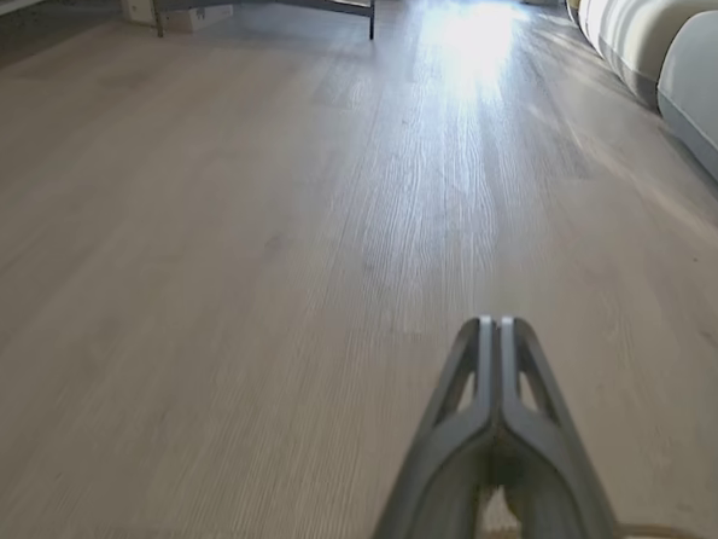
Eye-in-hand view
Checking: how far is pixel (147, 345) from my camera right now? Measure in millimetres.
855
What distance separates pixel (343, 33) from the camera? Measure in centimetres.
236.8
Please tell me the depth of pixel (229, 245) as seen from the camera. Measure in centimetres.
106.5
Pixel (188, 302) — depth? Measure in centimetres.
93.2
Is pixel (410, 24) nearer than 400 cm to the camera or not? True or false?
true
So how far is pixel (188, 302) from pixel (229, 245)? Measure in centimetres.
16.1
